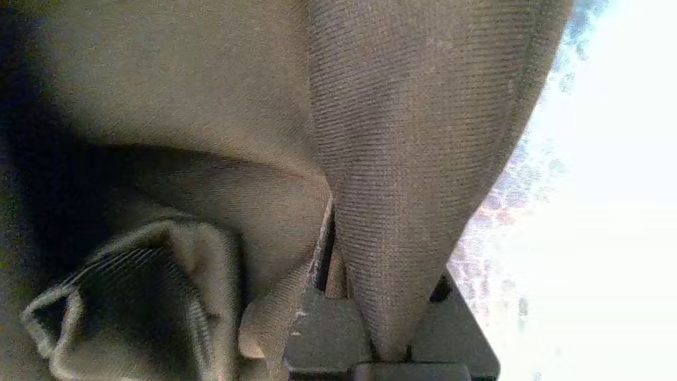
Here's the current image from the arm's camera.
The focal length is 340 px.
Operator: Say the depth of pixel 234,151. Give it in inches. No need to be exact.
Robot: That's 5 inches.
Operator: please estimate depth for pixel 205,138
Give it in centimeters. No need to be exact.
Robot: About 13 centimeters from the camera.
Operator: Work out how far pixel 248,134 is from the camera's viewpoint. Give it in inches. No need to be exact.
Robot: Roughly 5 inches from the viewpoint.
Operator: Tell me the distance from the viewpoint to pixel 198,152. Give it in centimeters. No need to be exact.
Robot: Around 14 centimeters.
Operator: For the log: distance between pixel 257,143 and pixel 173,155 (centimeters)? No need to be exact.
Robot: 4 centimeters or so.
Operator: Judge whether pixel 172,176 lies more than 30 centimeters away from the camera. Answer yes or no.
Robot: No
